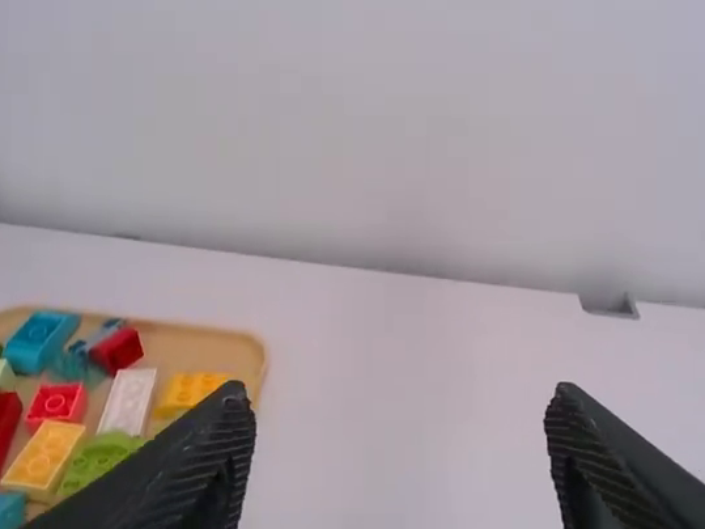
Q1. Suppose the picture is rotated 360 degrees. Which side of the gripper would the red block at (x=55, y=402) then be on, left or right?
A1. left

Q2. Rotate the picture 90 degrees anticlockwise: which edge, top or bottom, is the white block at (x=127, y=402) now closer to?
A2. bottom

